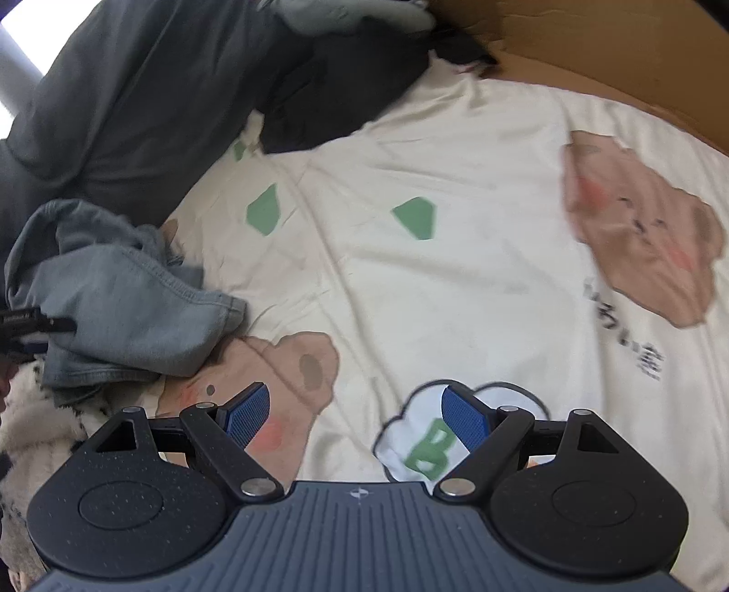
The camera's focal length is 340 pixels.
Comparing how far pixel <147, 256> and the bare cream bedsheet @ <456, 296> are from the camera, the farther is pixel <147, 256>.
